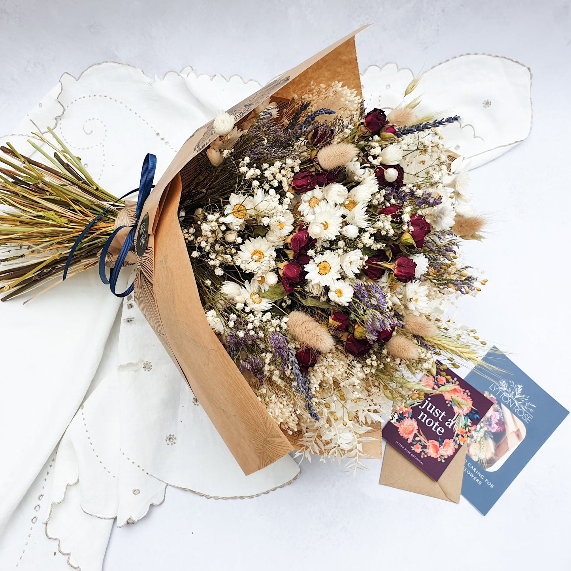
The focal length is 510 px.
Of the kraft paper envelope and the pale yellow dried flower at pixel column 309, row 332, the lower depth value goes to the pale yellow dried flower.
The actual distance between the brown paper cone wrap at pixel column 182, row 293 and the pale yellow dried flower at pixel column 309, row 332 is close to 0.123 metres.
Width-wise, the lavender sprig at pixel column 296, row 369 comes in at 0.017 metres.
The pale yellow dried flower at pixel column 309, row 332 has a width of 0.024 metres.
End to end, the pale yellow dried flower at pixel column 309, row 332 spans about 0.051 metres.
